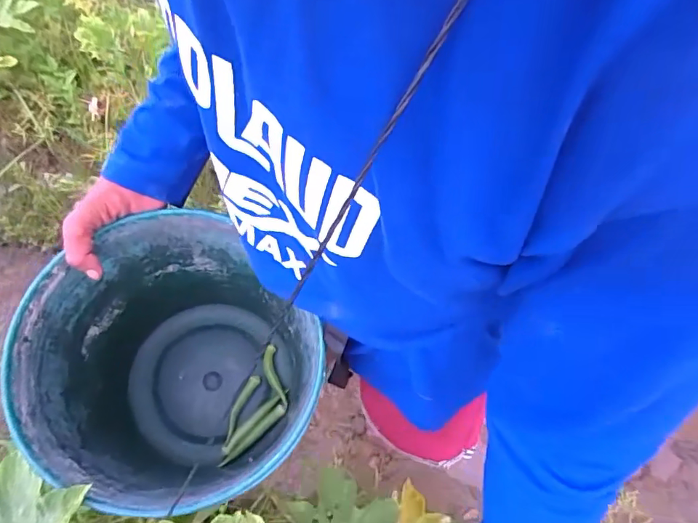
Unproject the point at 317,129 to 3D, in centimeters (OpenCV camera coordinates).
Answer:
(-1.4, -6.0, 22.2)

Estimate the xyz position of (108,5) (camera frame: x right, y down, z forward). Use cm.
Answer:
(-62.7, -66.9, 126.5)

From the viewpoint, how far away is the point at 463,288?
0.277m

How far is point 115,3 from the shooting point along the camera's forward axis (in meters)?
1.277

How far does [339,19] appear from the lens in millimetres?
181

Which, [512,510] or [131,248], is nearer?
[512,510]

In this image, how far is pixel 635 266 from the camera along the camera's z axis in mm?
189

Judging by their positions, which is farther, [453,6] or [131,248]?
[131,248]

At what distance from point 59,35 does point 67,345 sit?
1.151 m

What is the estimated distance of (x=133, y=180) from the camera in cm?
47.4

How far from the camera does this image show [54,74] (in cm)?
127.4

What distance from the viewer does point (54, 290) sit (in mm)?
492

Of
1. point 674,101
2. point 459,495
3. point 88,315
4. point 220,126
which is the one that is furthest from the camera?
point 459,495

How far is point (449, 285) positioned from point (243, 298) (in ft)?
1.729

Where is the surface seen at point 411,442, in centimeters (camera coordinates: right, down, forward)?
(10.0, 28.8, 77.1)

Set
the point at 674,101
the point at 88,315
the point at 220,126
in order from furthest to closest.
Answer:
1. the point at 88,315
2. the point at 220,126
3. the point at 674,101

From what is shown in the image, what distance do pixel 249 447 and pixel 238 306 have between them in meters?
0.217

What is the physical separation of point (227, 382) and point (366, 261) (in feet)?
1.757

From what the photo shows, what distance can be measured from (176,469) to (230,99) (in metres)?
0.578

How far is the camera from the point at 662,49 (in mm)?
141

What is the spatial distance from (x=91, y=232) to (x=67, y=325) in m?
0.128

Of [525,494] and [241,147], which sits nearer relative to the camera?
[241,147]

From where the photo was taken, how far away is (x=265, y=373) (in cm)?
76.2
